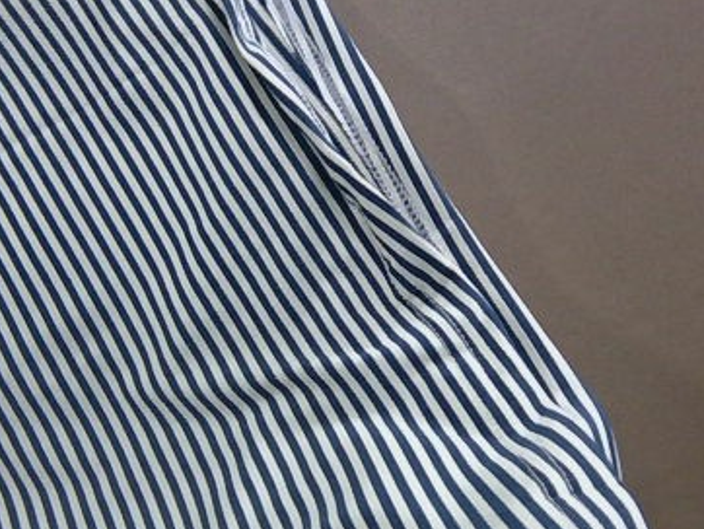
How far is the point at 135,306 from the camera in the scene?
339 mm

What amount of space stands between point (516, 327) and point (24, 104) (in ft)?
0.685

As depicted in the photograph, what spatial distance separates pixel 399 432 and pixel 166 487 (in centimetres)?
8.6

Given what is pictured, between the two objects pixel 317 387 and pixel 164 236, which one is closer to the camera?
pixel 317 387

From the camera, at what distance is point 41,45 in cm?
36.3

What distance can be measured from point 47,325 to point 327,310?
0.109 metres

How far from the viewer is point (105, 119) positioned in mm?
355

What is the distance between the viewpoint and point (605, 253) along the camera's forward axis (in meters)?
0.315

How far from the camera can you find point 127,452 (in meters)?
0.322

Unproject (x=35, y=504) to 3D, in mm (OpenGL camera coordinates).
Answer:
(-116, -88, -331)

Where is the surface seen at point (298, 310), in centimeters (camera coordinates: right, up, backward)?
(-1.9, -1.6, -32.3)

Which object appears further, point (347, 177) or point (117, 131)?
point (117, 131)

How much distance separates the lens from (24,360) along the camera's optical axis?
0.341 m

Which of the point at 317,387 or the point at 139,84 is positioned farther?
the point at 139,84

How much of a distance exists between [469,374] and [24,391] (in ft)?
0.540

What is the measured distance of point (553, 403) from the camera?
0.307m

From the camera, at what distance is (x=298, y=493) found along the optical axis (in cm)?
31.3

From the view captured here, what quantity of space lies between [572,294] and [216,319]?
0.417ft

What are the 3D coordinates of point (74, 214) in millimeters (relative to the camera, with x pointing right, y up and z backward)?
(-107, 19, -355)

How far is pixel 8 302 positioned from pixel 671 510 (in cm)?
25.4

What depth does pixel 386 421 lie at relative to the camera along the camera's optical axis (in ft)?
1.032
